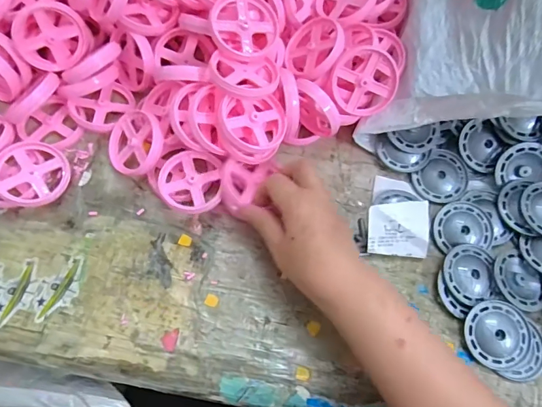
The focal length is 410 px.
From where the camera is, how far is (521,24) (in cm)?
35.8

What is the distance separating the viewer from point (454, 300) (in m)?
0.370

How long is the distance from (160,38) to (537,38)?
0.355 m

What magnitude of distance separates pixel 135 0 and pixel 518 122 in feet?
1.341

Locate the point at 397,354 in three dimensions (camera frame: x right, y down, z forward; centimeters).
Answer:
(8.5, 10.1, 27.4)

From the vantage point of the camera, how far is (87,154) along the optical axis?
1.398ft

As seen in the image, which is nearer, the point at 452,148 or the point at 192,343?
the point at 192,343

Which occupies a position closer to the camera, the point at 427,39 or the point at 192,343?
the point at 192,343

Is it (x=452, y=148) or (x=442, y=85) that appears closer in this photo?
(x=442, y=85)

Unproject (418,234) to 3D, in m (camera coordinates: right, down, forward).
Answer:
(0.137, 0.029, 0.379)

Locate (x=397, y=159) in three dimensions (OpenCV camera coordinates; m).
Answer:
(0.132, -0.045, 0.426)

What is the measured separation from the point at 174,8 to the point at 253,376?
369mm

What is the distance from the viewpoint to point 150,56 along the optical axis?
1.388ft

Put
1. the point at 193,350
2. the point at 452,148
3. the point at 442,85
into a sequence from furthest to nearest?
the point at 452,148 → the point at 442,85 → the point at 193,350

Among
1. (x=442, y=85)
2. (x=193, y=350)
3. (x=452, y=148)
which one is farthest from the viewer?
(x=452, y=148)

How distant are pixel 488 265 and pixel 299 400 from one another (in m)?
0.214

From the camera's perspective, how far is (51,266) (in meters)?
0.379

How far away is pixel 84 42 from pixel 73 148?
11.3 cm

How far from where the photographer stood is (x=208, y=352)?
0.353 meters

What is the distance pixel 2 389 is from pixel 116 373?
13.4 cm

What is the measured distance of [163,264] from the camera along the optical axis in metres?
0.384

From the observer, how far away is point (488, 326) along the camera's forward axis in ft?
1.181

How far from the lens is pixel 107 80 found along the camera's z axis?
43.4cm
